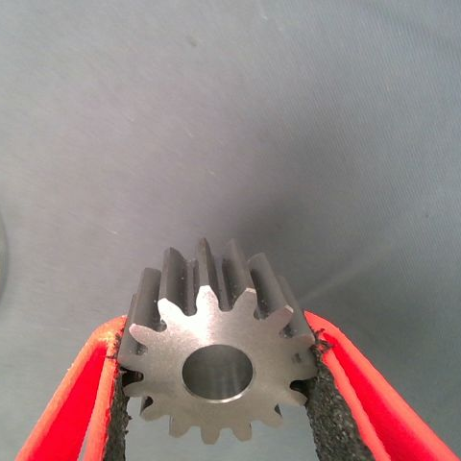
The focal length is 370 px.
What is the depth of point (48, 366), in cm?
20.6
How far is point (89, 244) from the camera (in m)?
0.183
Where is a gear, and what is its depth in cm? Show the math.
Position in the image: (219, 338)
Opposite edges: (128, 320), (315, 365)
Span in the image = sqrt((315 - 128)^2 + (365 - 320)^2) = 192 px
Physical span ≈ 4.0 cm
Distance from the camera = focal length * physical span / span in the image = 370 * 4.0 / 192 = 7.7 cm
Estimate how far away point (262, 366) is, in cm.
7.7
